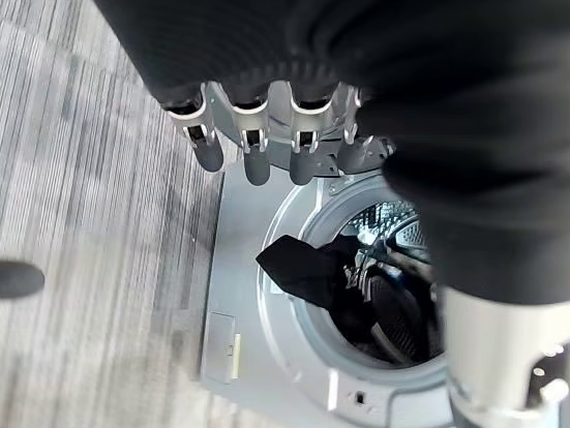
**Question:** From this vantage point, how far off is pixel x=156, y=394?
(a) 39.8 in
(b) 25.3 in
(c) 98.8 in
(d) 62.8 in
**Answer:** b

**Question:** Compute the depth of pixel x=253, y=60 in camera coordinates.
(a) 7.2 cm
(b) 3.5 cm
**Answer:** a

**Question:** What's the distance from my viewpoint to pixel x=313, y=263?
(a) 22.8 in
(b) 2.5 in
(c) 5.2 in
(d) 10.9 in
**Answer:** a

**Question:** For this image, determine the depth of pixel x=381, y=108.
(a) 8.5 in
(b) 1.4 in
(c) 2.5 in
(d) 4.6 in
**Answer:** c

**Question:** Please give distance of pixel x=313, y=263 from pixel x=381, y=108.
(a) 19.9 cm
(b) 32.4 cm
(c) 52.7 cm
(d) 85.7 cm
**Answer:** c

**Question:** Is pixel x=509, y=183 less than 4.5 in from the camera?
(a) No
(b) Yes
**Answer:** b

